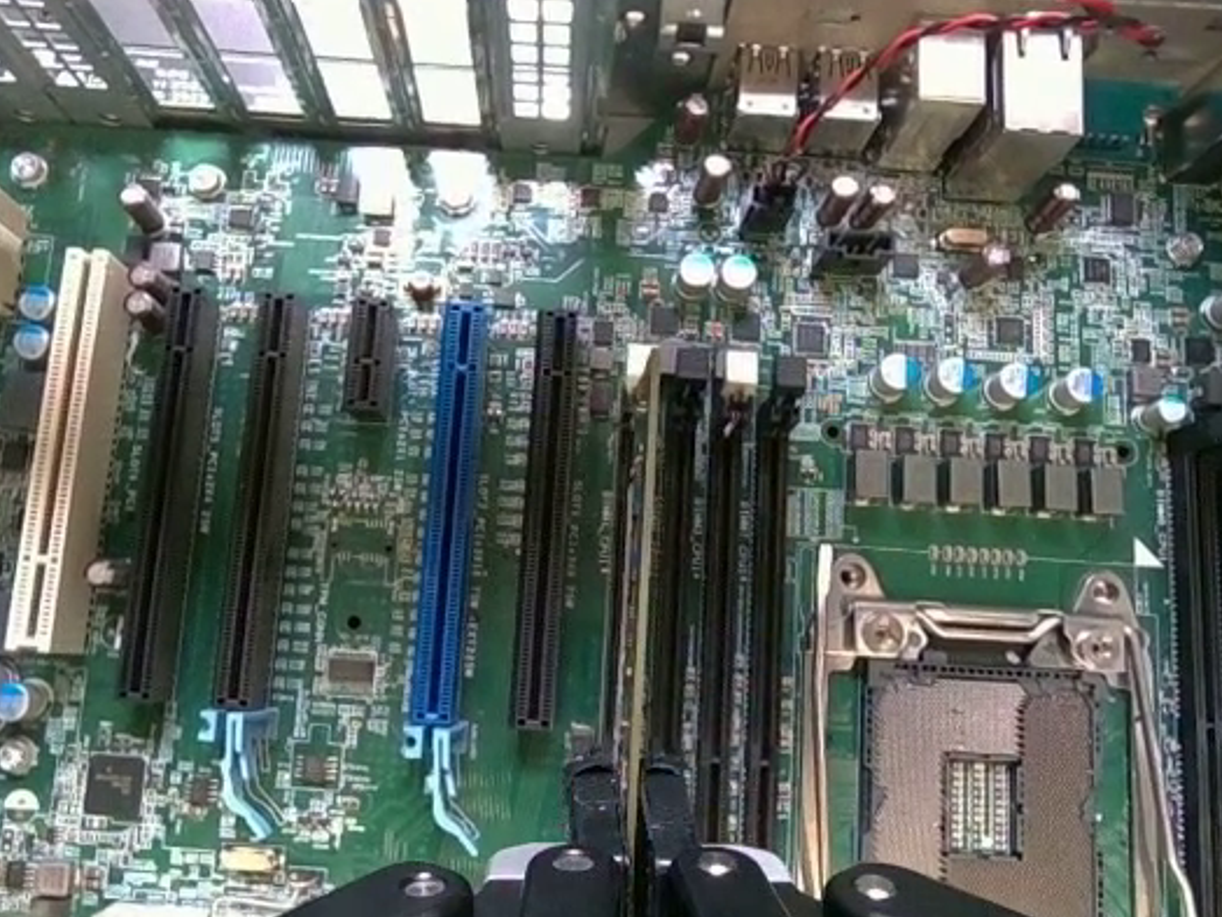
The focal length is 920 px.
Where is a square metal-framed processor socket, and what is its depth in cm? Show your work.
Location: (971, 759)
Edge pixels: (801, 738), (1161, 771)
Size in pixels = √((1161 - 801)² + (771 - 738)²) = 362 px
Actual size ≈ 7.6 cm
Depth = focal length × actual size / size in pixels = 920 × 7.6 / 362 = 19.3 cm
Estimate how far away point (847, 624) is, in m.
0.198
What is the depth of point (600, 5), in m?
0.169
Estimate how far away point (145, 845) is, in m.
0.192
